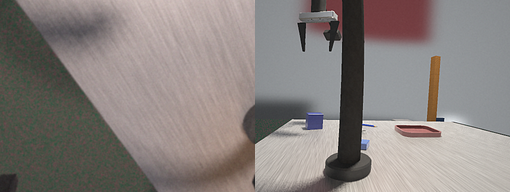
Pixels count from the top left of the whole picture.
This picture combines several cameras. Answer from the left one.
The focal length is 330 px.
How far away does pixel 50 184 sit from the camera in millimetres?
1708

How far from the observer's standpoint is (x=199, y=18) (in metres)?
0.422

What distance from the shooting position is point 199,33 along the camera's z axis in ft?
1.425

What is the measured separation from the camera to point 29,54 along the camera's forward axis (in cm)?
125.1

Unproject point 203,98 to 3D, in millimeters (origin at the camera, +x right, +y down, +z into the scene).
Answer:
(111, 3, 499)

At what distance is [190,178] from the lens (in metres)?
0.607

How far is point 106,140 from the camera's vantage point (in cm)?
154.4

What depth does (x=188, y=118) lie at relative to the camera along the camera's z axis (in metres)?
0.521

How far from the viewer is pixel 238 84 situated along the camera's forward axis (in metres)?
0.488

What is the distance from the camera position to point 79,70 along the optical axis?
457 millimetres
